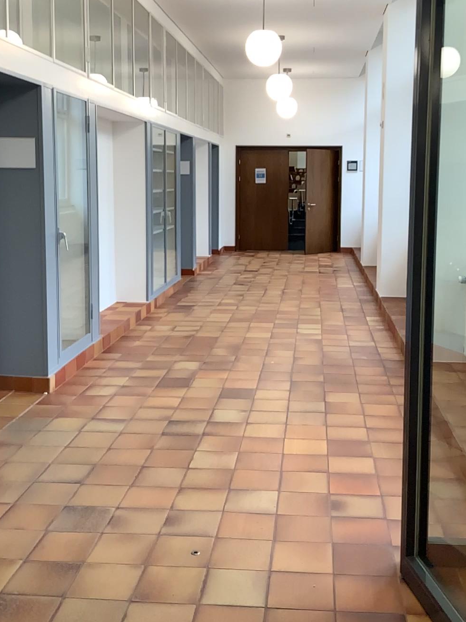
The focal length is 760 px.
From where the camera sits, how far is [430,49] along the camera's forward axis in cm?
272

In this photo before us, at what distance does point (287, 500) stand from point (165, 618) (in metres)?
1.07

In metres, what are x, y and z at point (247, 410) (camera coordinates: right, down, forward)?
(0.10, 0.64, 4.96)

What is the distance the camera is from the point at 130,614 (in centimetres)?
279

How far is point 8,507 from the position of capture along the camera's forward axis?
3.62 metres

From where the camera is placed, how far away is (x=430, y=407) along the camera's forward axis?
4439 millimetres

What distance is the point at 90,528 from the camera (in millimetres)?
3416

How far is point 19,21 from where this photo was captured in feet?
16.0

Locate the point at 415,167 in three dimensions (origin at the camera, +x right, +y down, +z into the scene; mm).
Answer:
(676, -529, 2766)

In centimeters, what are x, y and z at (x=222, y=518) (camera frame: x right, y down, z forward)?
(-4, 93, 352)

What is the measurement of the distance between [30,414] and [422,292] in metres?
2.98

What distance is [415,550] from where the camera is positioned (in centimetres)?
300

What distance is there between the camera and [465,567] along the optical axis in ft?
9.65

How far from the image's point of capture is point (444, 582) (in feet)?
9.39
